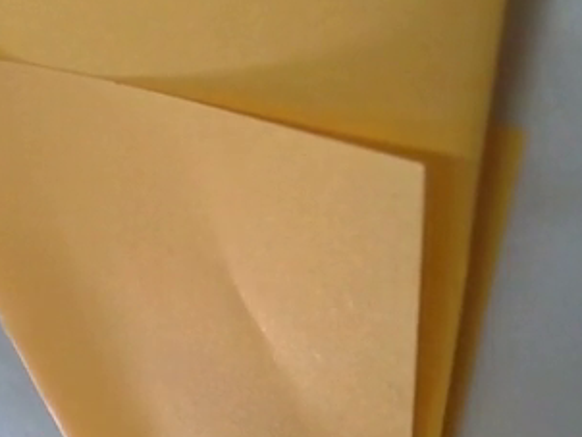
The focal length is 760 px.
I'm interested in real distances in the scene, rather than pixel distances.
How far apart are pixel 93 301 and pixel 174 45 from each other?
0.108 ft

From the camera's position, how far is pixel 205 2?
0.071 meters

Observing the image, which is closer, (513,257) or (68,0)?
(513,257)

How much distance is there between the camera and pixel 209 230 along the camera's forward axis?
76mm

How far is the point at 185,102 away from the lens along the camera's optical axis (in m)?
0.074

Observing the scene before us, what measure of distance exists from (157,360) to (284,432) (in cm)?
1.8

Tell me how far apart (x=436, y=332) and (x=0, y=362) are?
0.071 meters

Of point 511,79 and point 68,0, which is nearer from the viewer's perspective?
point 511,79

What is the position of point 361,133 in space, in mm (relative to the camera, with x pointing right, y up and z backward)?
(5, 7, -64)

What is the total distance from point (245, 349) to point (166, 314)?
0.011 meters

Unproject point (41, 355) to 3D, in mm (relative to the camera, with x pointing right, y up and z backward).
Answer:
(-34, -18, -98)

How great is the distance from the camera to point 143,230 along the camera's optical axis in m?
0.081

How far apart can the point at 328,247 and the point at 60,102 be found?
38mm

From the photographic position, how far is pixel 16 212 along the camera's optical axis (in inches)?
3.75

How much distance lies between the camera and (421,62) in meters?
0.060

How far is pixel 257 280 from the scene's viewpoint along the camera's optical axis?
0.239 ft

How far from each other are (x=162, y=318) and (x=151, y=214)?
0.038 ft

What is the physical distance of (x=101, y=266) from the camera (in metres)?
0.087

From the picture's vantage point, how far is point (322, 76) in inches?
2.57

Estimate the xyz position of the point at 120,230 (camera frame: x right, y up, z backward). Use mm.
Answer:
(-19, -1, -84)
